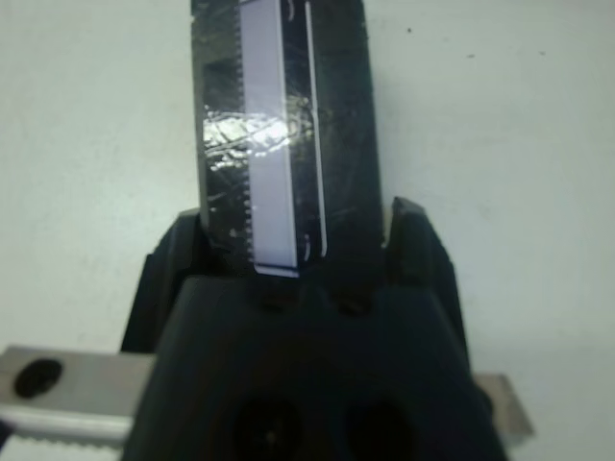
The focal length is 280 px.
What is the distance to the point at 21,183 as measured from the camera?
117 mm

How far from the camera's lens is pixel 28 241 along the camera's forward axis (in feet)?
0.369

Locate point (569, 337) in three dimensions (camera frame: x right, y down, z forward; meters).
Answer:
(0.105, 0.040, 0.104)

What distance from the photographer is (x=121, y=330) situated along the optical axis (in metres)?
0.106

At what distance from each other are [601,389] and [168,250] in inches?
6.36

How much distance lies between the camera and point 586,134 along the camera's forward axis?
11.8cm

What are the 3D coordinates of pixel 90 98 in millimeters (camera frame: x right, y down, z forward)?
(-89, -60, 126)

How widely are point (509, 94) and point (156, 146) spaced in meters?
0.156

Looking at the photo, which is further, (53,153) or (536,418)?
(53,153)

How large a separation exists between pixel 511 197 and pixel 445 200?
2.7 centimetres

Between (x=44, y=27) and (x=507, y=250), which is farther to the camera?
(x=44, y=27)

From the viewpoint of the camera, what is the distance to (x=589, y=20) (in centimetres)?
13.0

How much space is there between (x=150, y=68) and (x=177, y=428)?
0.145 metres

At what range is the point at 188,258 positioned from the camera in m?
0.077

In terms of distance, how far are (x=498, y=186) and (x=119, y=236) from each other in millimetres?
154

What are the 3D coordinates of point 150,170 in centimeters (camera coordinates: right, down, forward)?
(-5.9, -2.6, 11.9)

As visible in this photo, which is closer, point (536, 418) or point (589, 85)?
point (536, 418)

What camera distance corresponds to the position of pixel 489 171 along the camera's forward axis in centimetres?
11.7

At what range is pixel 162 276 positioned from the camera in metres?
0.073

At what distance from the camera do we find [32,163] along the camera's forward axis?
0.119 m
